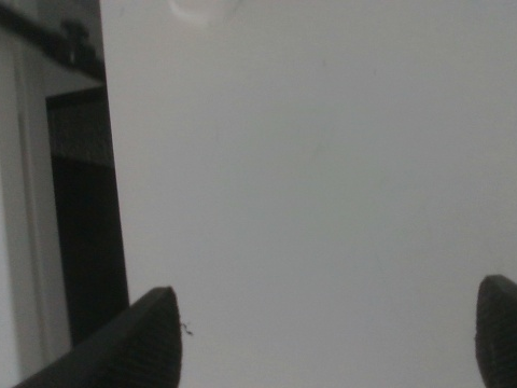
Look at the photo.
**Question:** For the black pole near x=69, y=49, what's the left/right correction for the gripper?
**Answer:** 22.6 centimeters left, roughly.

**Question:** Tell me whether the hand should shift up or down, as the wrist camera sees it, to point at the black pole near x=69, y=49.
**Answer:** Up in the wrist-cam view.

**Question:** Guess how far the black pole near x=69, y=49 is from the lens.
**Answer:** Around 44.1 centimeters.

